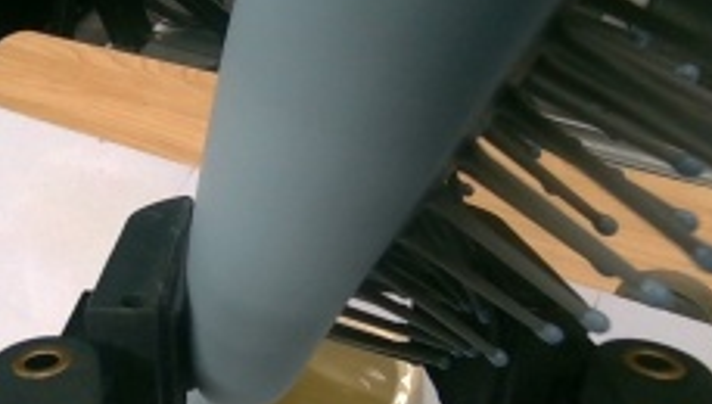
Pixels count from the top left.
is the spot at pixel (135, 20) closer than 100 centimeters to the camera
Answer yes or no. No
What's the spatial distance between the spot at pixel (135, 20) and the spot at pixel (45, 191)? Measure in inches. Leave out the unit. 49.7
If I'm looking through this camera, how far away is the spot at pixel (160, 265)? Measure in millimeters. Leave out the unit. 83
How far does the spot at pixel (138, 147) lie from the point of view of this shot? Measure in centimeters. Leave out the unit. 46.3
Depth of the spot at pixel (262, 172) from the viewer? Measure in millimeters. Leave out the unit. 62
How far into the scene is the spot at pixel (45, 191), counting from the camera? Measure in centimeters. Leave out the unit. 41.9
